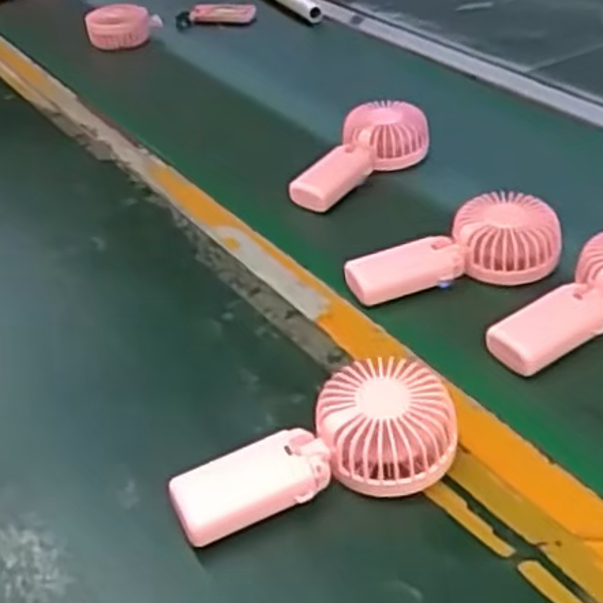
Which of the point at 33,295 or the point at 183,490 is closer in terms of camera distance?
the point at 183,490

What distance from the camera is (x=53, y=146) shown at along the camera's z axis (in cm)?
91.4

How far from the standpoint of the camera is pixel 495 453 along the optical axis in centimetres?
57.6

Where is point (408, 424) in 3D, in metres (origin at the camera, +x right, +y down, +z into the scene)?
(0.065, 0.075, 0.543)

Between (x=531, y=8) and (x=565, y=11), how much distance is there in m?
0.047

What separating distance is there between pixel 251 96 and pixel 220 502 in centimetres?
69.5

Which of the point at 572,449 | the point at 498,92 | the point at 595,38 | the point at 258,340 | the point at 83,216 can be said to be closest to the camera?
the point at 572,449

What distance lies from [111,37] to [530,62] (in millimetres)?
555

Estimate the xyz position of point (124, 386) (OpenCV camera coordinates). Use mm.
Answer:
(-128, 62, 626)

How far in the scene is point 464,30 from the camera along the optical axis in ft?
3.835

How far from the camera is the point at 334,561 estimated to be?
0.513m

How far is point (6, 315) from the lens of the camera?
2.282ft

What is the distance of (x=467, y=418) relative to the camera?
594 millimetres

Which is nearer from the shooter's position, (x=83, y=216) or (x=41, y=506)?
(x=41, y=506)

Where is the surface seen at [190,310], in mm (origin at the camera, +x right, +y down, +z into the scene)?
(-90, 7, 694)

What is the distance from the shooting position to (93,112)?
98.2 centimetres

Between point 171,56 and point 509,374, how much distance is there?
758mm

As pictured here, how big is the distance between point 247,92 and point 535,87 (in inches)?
14.28

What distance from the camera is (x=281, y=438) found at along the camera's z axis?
547mm

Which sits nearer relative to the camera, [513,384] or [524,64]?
[513,384]

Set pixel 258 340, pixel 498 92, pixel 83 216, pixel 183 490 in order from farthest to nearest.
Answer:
pixel 498 92
pixel 83 216
pixel 258 340
pixel 183 490

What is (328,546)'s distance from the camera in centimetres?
52.1

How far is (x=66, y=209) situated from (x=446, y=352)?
391 mm
